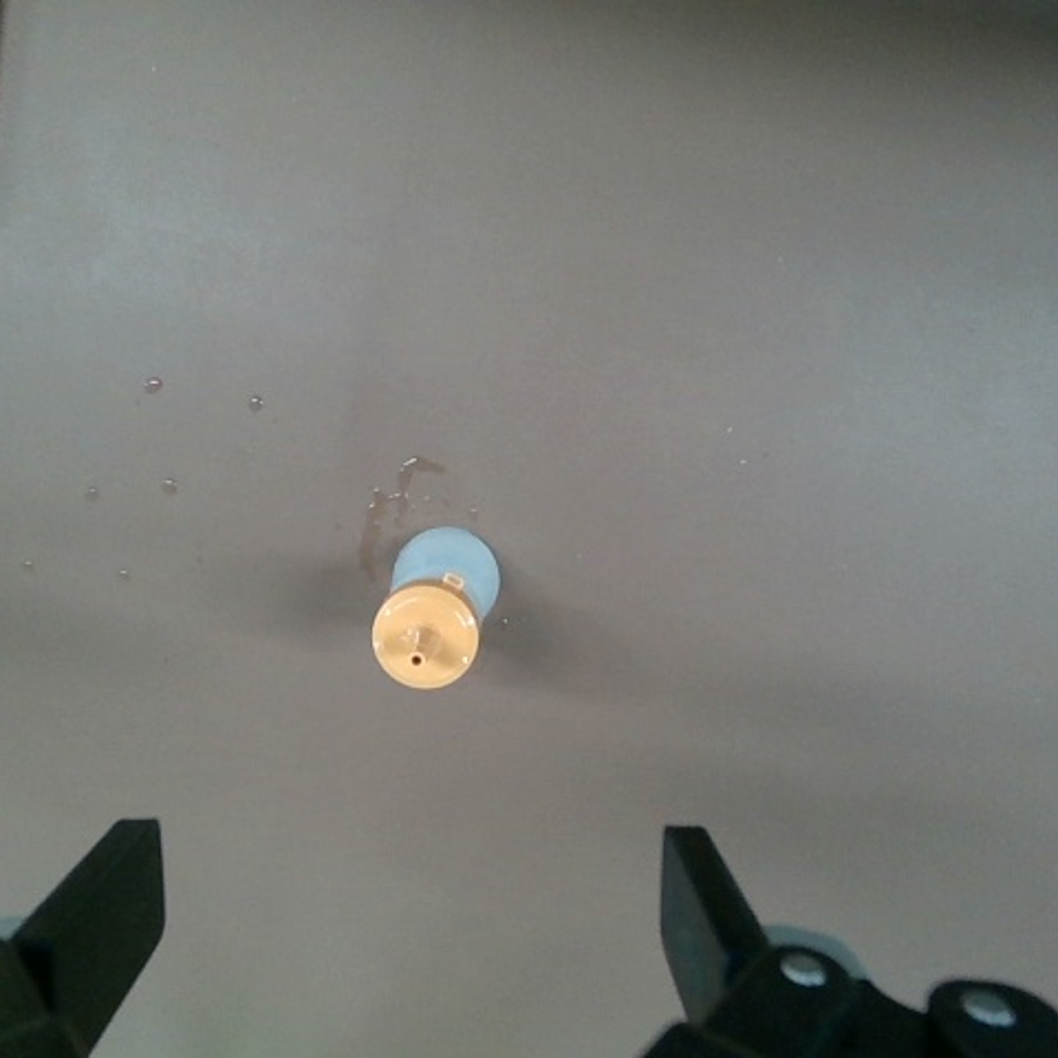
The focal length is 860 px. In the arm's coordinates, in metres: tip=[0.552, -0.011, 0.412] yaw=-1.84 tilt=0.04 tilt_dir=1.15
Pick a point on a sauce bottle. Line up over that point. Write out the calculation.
Sauce bottle: pixel (433, 620)
Spot straight below the gripper: (476, 561)
Offset right in the image ≈ -0.018 m
Offset up in the image ≈ -0.011 m
Image right, in the arm's axes = (cos(yaw), sin(yaw)) = (cos(-1.84), sin(-1.84)) = (-0.266, -0.964)
Image up, in the arm's axes = (-sin(yaw), cos(yaw)) = (0.964, -0.266)
Move = offset right × image right + offset up × image up = -0.018 × (-0.266, -0.964) + (-0.011) × (0.964, -0.266) = (-0.006, 0.020) m
Target = tip + move = (0.552, -0.011) + (-0.006, 0.020) = (0.546, 0.009) m
Distance to move = √((-0.006)² + 0.020²) = 0.021 m
Lined up to begin with (within 0.02 m)? 0.021 ≥ 0.02, so no
